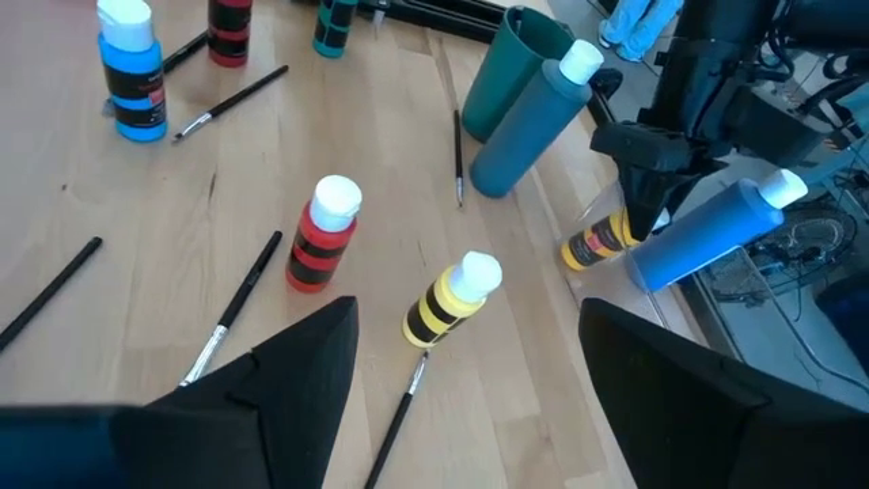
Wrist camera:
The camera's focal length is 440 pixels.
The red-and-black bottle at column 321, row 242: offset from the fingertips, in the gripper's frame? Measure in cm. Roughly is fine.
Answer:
Left: 8 cm, down: 4 cm, forward: 15 cm.
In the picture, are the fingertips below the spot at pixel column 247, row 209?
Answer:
Yes.
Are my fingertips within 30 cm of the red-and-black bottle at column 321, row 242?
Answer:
Yes.
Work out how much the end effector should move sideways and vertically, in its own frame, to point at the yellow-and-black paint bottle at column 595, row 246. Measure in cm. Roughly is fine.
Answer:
Right: 14 cm, down: 9 cm.
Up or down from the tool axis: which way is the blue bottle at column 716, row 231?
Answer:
Down.
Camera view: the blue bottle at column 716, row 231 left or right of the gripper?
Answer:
Right.
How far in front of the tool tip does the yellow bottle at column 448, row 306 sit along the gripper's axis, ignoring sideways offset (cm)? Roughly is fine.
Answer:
15 cm.
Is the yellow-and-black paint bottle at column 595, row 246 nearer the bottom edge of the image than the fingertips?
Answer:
No.
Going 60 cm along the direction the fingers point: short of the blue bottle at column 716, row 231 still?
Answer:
No.
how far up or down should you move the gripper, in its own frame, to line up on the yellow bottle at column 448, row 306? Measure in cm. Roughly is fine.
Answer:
Down: 8 cm.
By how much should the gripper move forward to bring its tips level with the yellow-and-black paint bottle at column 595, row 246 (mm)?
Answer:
278 mm.
